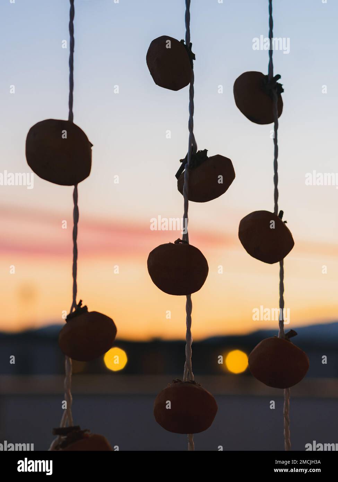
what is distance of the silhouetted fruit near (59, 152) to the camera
That's 64.6 centimetres.
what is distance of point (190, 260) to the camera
That's 67.5 centimetres.
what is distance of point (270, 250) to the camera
That's 69.7 centimetres.
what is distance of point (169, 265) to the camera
That's 67.4 centimetres.
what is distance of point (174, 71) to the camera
That's 70.4 centimetres.
